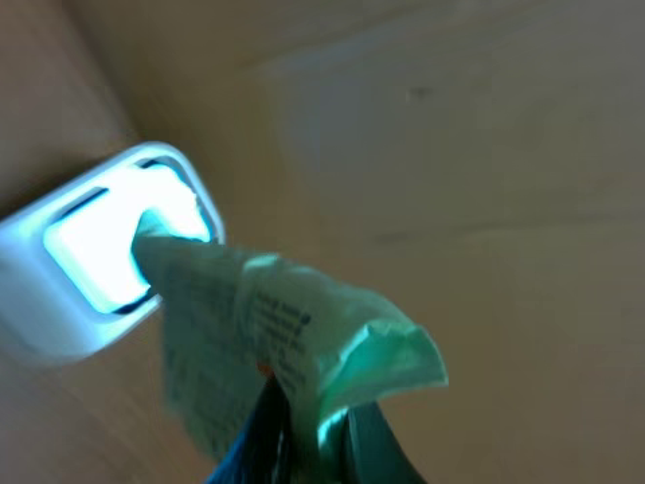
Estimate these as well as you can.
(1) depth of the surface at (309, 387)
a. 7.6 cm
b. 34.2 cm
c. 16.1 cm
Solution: a.
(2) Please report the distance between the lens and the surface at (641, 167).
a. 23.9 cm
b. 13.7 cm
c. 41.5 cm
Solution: a.
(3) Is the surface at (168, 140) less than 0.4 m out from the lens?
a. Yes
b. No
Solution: a.
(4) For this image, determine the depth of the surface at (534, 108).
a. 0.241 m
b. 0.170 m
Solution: a.
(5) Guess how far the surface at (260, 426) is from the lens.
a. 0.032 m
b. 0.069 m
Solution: b.
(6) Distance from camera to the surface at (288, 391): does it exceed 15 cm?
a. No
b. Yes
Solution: a.
